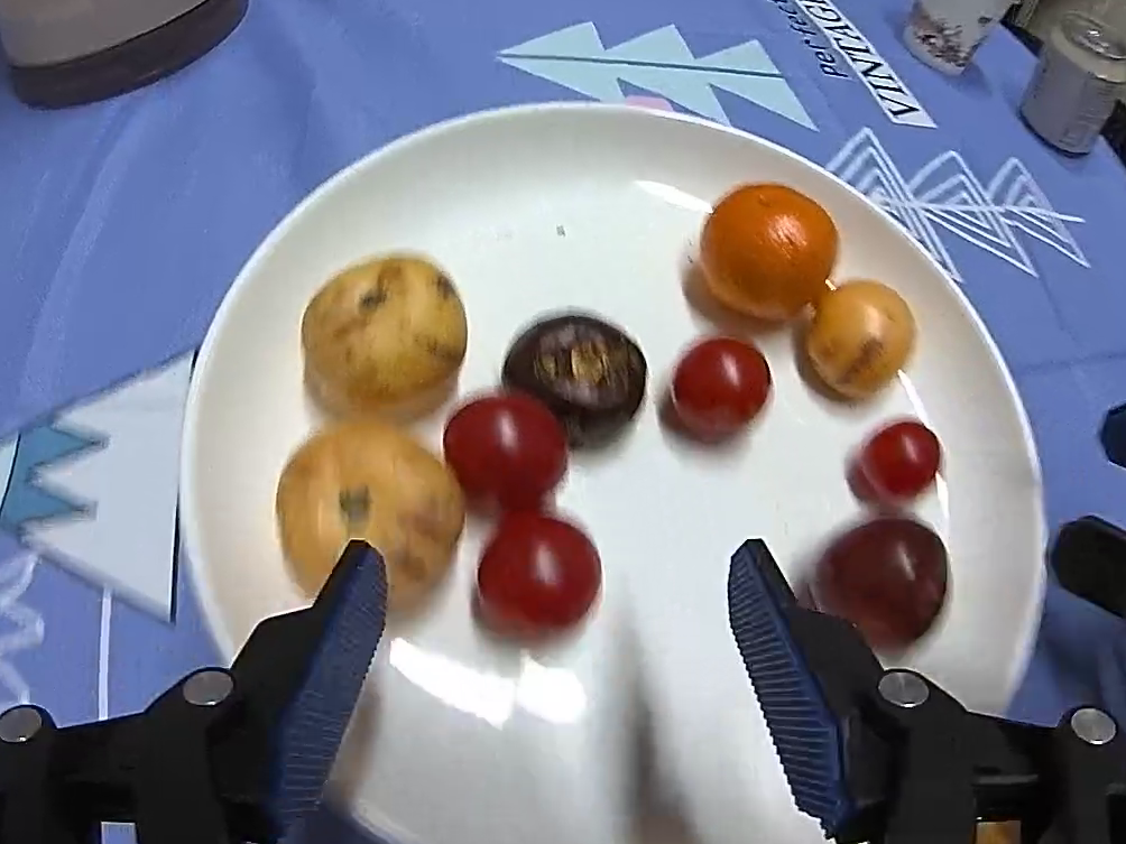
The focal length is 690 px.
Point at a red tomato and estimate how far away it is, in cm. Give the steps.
Location: (502, 442)
Endpoints: (443, 450), (566, 450)
Apparent span = 566 - 443 = 123 px
Physical span ~ 3.1 cm
Depth = focal length * physical span / apparent span = 690 * 3.1 / 123 = 17.4 cm
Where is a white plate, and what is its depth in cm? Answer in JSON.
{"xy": [602, 775], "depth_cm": 15.5}
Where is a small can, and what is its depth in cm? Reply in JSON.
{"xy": [1082, 77], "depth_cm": 32.6}
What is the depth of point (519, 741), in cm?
15.7
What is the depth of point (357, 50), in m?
0.32
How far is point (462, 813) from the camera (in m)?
0.13
